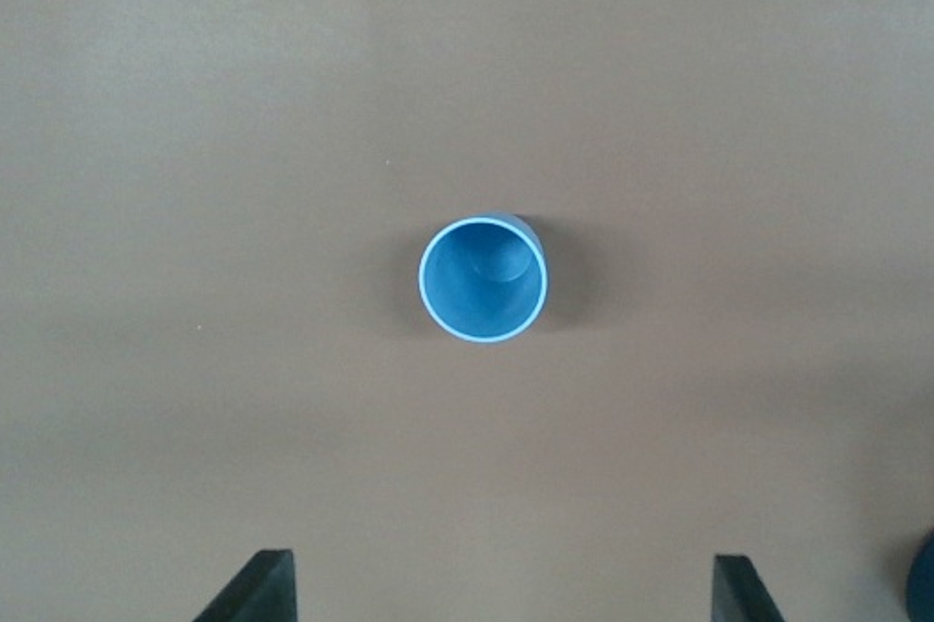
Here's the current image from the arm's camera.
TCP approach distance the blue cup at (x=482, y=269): 38 cm
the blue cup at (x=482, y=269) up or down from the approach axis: up
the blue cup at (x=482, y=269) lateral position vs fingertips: 4 cm to the left
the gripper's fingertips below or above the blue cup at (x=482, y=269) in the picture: below
